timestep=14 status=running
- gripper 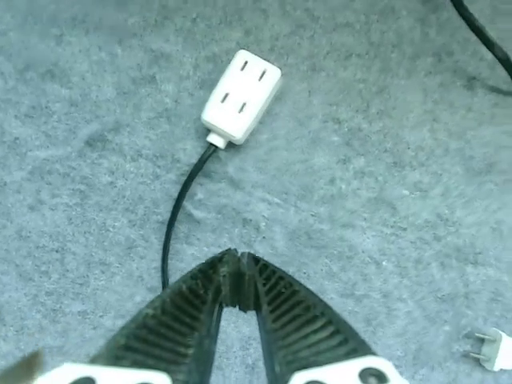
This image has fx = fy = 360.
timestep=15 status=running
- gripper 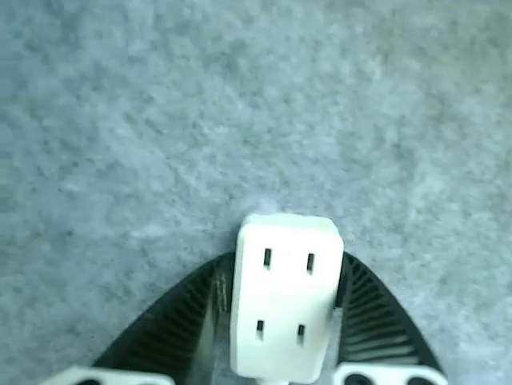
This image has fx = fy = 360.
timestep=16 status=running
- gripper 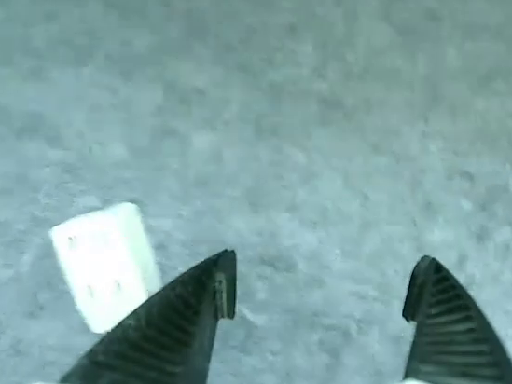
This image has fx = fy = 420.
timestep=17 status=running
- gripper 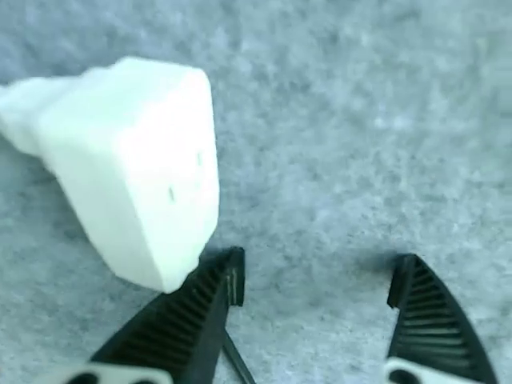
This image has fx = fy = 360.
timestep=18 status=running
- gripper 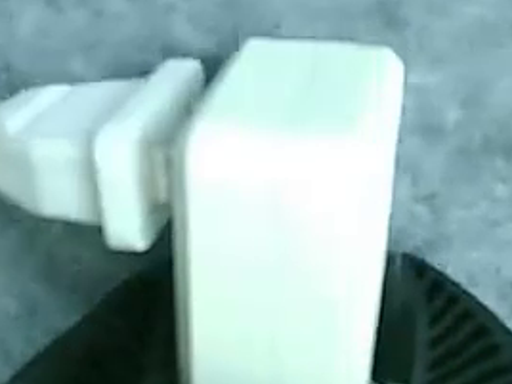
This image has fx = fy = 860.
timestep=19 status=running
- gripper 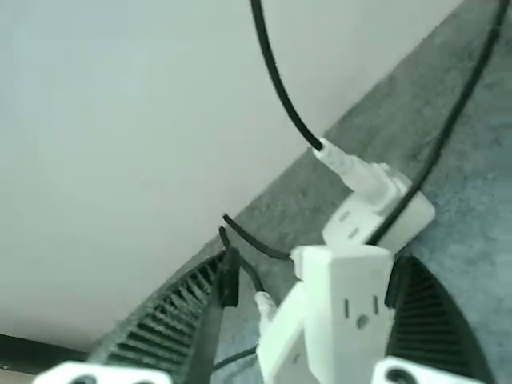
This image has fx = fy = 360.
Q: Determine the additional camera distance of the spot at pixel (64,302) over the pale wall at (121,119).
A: 209 millimetres.
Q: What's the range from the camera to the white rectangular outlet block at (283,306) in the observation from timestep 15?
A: 115 millimetres.
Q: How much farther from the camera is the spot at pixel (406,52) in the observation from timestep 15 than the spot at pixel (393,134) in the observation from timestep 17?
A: 26 millimetres.
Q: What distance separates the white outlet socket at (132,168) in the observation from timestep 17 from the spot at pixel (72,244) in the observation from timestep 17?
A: 71 millimetres.
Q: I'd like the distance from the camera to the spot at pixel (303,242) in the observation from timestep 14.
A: 233 millimetres.
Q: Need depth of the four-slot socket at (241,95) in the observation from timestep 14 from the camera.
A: 217 millimetres.
